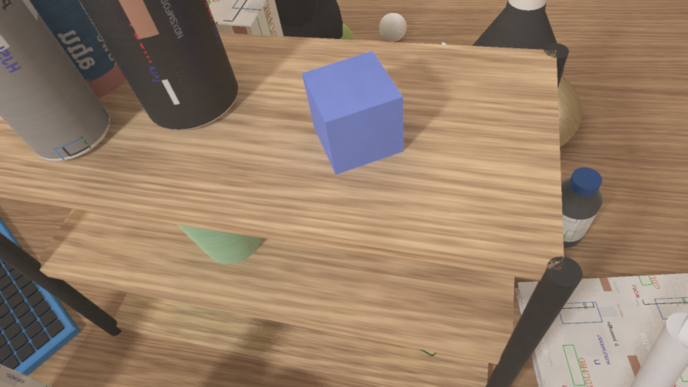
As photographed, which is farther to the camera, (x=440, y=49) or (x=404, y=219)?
(x=440, y=49)

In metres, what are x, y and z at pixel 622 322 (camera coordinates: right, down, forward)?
(0.294, 0.136, 0.497)

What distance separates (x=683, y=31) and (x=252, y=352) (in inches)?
33.18

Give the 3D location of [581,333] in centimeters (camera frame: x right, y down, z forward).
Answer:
(25.0, 14.7, 49.4)

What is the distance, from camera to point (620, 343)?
48.4 centimetres

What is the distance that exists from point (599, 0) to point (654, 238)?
1.655 feet

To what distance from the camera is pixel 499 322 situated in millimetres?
367

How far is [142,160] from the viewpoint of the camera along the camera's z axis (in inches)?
12.19

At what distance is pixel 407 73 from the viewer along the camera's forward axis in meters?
0.332

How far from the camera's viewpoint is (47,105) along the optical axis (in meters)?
0.280

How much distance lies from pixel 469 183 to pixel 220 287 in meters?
0.246

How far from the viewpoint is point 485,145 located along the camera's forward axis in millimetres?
285

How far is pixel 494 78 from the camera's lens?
31.9cm

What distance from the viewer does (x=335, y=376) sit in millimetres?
510

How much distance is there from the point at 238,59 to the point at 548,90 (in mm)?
225

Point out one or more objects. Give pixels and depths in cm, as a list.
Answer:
- ball (392, 27): 81.0 cm
- block (355, 111): 25.1 cm
- bottle (580, 203): 51.0 cm

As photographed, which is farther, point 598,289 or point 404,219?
point 598,289

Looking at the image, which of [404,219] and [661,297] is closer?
[404,219]
